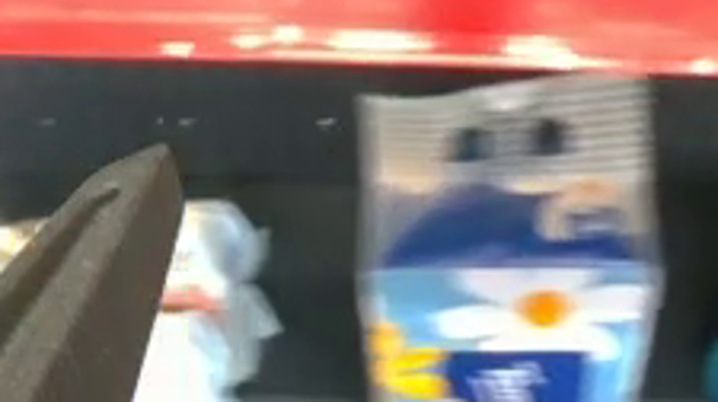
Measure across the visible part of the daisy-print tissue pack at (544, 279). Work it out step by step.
True span ≈ 13.5 cm
Edges: (365, 279), (658, 279)
Span in pixels = 658 - 365 = 293 px
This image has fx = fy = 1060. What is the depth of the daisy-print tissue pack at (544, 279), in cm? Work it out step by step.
Depth = focal length * true span / span in pixels = 1060 * 13.5 / 293 = 48.8 cm
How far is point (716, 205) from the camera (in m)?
0.771
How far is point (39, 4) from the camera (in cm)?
29.3
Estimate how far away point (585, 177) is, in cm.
50.8
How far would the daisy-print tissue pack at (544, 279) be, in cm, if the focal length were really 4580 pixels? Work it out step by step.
Depth = focal length * true span / span in pixels = 4580 * 13.5 / 293 = 211.0 cm
